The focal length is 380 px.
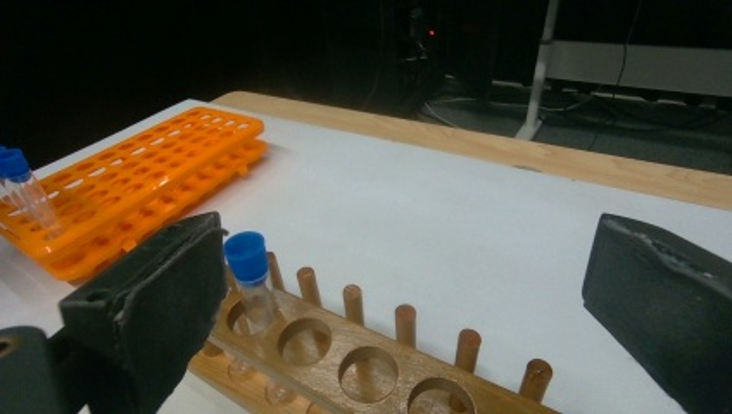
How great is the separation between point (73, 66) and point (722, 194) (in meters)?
1.371

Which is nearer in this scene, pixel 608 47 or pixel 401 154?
pixel 401 154

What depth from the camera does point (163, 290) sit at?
0.065 m

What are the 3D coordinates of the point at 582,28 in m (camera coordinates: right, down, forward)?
(0.943, -0.774, 1.617)

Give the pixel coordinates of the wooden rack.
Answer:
[363, 363]

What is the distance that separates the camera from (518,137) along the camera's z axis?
1.630 meters

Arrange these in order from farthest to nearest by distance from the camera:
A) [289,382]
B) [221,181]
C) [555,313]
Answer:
1. [221,181]
2. [555,313]
3. [289,382]

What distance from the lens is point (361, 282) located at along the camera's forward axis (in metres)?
0.290

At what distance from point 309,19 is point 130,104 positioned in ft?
2.392

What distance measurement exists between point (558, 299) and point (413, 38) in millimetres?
1912

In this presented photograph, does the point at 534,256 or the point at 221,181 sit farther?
the point at 221,181

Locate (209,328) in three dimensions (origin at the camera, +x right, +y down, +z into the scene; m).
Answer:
(-0.033, 0.026, 0.079)

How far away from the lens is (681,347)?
2.53 inches

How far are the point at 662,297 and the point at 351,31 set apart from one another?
61.69 inches

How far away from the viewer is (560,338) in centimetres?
23.8

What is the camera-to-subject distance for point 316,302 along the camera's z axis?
21.3 centimetres

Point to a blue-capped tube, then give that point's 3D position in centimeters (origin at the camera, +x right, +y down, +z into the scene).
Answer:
(251, 276), at (-4.6, 2.8, 15.0)

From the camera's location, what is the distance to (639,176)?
39.2 cm

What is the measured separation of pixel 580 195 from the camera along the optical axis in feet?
1.140
